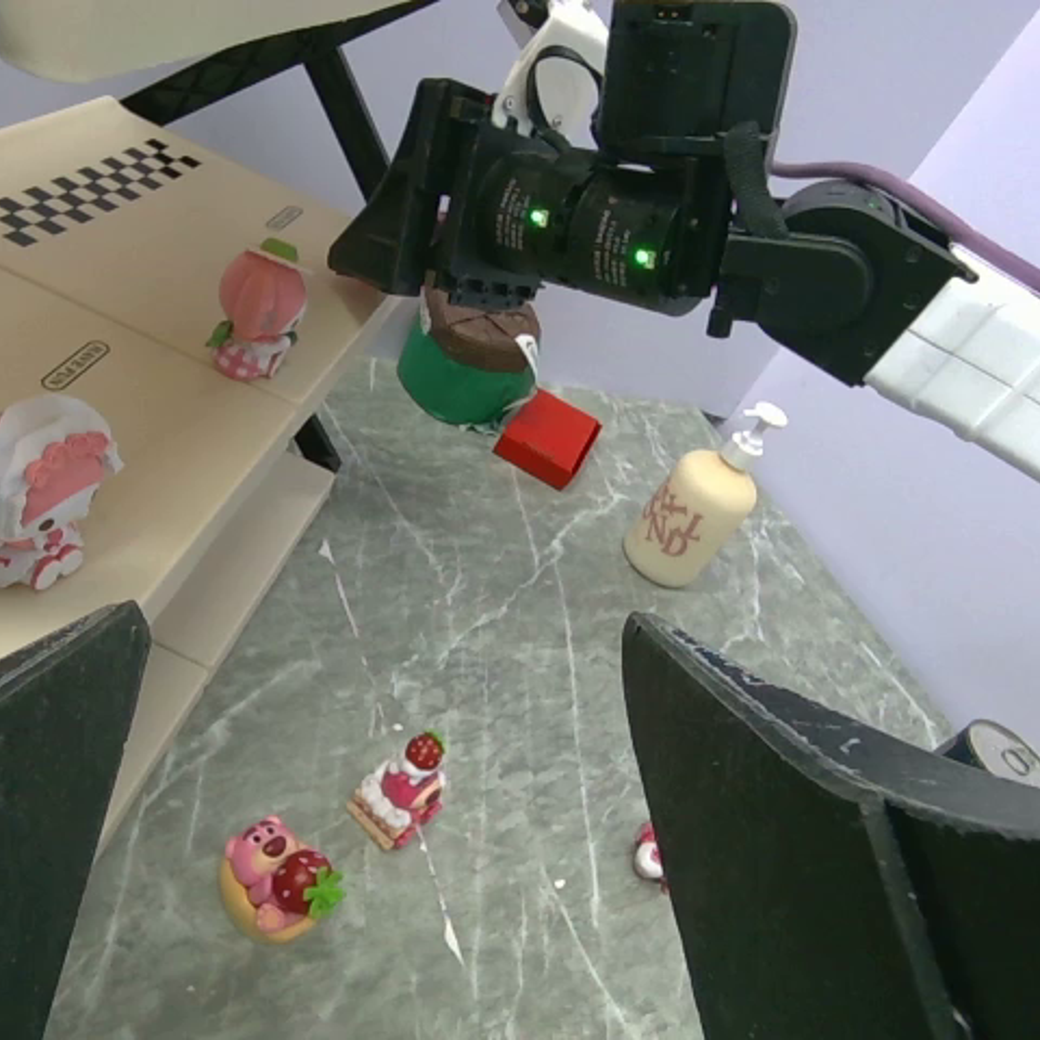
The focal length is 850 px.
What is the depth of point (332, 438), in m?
0.784
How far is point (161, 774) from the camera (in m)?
0.492
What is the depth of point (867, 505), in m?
0.960
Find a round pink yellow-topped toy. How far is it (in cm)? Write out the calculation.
Location: (278, 887)
Edges: (229, 840), (313, 924)
Span in the image = sqrt((313 - 229)^2 + (924 - 840)^2) = 119 px
Real span ≈ 6.2 cm
Depth = focal length * real span / span in the image = 850 * 6.2 / 119 = 44.3 cm
